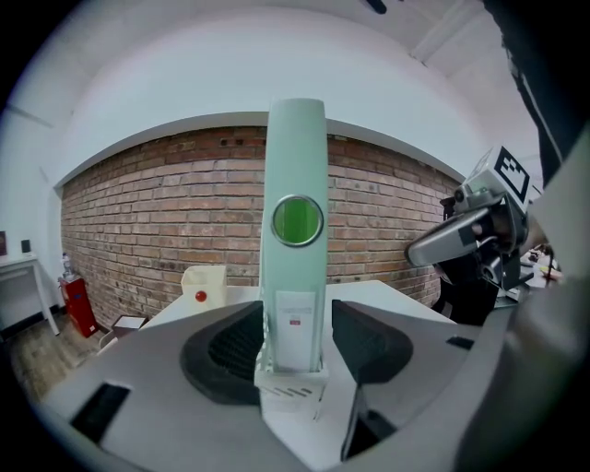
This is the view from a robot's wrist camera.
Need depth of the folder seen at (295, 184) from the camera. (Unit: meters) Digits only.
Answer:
0.076
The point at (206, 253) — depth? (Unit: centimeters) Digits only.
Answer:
54.8
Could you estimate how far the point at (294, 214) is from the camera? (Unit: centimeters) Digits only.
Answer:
7.6
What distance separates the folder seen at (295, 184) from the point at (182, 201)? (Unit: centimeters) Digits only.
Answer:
70.6
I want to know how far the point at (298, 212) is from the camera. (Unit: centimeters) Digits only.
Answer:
7.6
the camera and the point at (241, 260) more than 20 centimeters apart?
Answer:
yes
